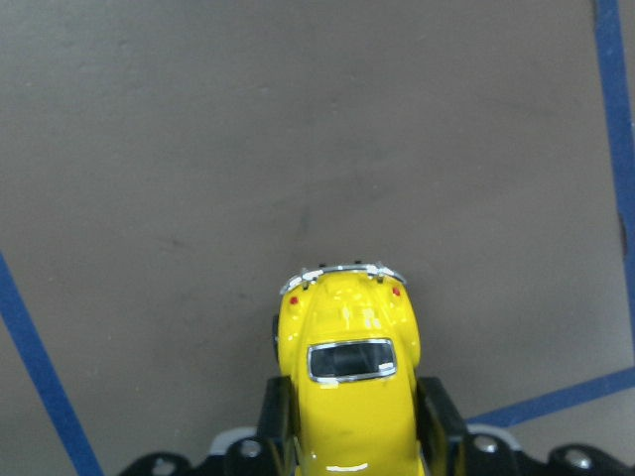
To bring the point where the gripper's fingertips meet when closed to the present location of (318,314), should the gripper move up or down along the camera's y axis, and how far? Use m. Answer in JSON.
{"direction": "up", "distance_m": 0.035}

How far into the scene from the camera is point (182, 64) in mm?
158

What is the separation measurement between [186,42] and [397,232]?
10.2 cm

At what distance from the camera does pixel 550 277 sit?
7.27 inches

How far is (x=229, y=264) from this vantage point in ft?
0.573

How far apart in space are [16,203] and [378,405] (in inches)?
5.67

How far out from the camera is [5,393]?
0.180 metres

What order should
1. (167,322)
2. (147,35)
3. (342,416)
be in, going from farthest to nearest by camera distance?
(167,322)
(147,35)
(342,416)

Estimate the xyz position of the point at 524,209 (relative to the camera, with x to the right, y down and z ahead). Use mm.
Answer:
(78, -10, 178)

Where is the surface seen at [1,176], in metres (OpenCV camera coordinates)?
(-0.114, -0.021, 0.162)

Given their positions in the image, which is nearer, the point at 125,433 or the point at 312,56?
the point at 312,56

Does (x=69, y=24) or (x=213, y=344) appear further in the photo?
(x=213, y=344)

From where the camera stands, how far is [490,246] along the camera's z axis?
18.0cm

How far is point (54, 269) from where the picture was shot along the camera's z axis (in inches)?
6.71

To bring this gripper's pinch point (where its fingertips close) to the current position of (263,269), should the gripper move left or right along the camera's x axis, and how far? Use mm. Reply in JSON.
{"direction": "left", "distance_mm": 34}

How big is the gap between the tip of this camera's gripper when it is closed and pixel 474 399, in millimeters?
64

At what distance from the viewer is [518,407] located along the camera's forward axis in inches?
7.74

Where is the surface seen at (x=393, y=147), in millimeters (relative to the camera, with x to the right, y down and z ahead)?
(26, -32, 169)

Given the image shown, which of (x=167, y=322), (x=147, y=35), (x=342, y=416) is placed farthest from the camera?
(x=167, y=322)

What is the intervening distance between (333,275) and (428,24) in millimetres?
94

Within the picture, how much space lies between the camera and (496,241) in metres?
0.180

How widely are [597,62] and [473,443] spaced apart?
14.2cm

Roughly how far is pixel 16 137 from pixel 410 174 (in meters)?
0.141

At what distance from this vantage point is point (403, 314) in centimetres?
14.8

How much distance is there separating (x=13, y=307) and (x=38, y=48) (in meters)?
0.095

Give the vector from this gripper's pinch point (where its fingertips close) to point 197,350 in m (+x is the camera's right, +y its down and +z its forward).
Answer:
(-0.060, -0.014, 0.022)
